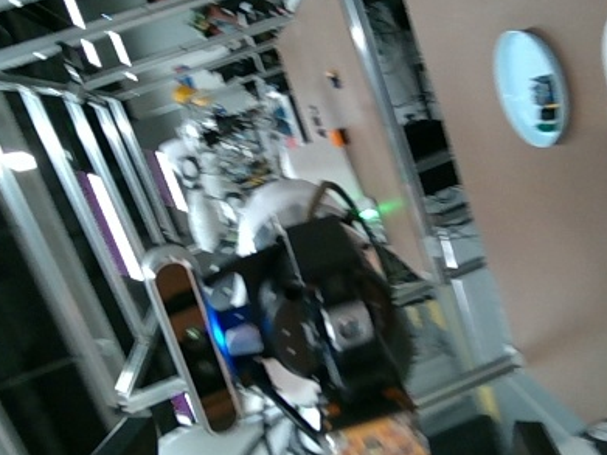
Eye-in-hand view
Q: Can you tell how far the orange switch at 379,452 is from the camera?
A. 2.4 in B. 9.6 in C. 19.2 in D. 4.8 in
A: B.
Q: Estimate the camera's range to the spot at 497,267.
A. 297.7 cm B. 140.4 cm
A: B.
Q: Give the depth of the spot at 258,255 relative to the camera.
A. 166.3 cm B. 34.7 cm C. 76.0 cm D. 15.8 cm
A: B.
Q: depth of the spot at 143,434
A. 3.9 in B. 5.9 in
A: B.
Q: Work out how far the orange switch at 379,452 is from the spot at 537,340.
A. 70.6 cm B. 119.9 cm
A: B.
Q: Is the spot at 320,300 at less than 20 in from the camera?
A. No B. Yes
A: B.
